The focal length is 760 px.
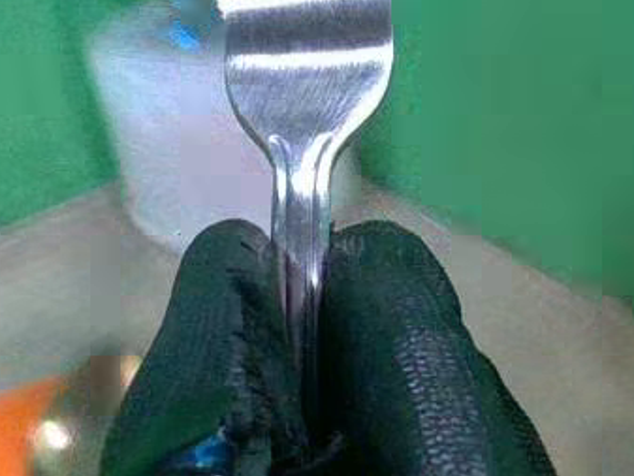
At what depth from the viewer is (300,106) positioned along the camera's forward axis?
0.106m

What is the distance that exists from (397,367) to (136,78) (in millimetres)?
255

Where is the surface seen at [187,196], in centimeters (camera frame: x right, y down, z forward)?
(-5.6, -1.8, 32.5)

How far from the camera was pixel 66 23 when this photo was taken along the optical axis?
351 mm

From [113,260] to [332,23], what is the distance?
11.28 inches

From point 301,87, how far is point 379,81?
11 millimetres

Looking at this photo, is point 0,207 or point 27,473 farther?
point 0,207

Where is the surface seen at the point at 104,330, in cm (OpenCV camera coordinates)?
(-9.5, 4.1, 33.6)

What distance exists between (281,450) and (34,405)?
260mm

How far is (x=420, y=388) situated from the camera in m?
0.067

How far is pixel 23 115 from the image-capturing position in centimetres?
35.8

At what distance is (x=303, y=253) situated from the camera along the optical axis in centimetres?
9.8

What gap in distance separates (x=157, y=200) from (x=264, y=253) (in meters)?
0.255

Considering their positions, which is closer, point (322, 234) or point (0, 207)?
point (322, 234)

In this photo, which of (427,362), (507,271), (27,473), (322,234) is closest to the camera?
(427,362)

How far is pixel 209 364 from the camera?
0.217 ft

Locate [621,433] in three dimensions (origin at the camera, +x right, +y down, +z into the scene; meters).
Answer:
(0.101, 0.065, 0.270)

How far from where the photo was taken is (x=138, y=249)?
1.237 ft

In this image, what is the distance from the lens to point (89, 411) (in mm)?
274

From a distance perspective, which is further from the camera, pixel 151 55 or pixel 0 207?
pixel 0 207

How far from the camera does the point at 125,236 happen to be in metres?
0.386

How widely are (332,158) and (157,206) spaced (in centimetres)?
24.6

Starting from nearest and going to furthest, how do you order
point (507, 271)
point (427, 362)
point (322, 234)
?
point (427, 362) < point (322, 234) < point (507, 271)
